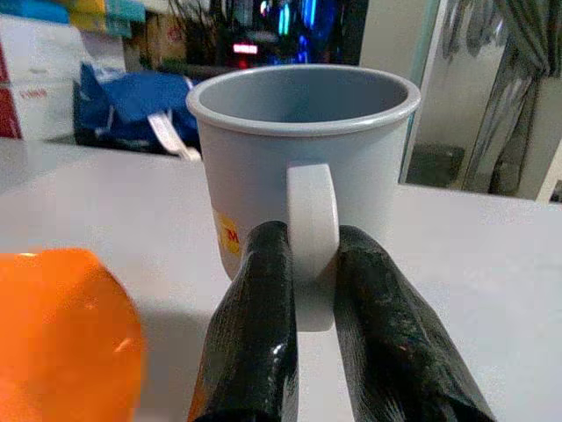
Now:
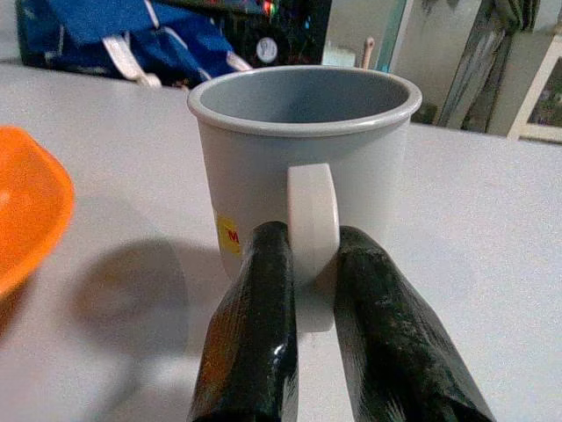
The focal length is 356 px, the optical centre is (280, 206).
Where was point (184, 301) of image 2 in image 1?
out of view
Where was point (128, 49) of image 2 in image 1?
[170, 125]
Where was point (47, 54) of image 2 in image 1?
[97, 130]
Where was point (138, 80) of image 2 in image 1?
[180, 154]
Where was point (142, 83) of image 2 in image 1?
[184, 157]
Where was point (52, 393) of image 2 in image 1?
out of view
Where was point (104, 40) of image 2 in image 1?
[149, 117]
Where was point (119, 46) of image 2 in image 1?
[163, 122]
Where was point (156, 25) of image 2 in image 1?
hidden
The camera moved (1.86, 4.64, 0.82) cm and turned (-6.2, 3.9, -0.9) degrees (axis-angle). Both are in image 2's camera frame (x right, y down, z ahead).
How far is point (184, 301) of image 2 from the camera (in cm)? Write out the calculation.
Same point in image 1: out of view, so can't triangulate
Depth by eye: about 17.0 cm
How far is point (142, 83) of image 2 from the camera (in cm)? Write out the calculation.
Same point in image 1: (184, 157)
Lens distortion: small
With the camera's turn undone = (184, 157) rotated by (6.2, -3.9, 0.9) degrees = (156, 114)
Shift in y = 114 - 83 = 31 px
Pixels from centre = 114 - 206 = -92 px
Depth = (focal length * move down - pixels from centre * move ahead) / shift = (356 * 4.64 - (-92) * 0.82) / 31 = (1651.84 - (-75.44)) / 31 = 1727.28 / 31 = 55.7 cm
